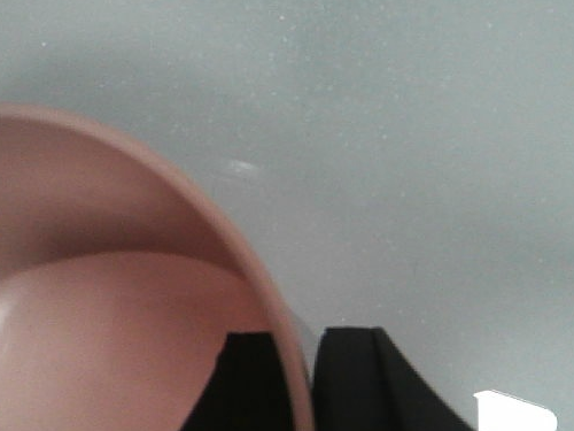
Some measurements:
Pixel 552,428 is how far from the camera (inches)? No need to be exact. 6 in
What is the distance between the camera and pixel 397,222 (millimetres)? 161 mm
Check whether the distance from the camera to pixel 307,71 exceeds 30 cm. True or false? false
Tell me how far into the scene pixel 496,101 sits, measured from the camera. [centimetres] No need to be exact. 16 cm
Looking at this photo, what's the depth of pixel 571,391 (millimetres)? 153 mm
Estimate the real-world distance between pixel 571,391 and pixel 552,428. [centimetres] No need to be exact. 1 cm
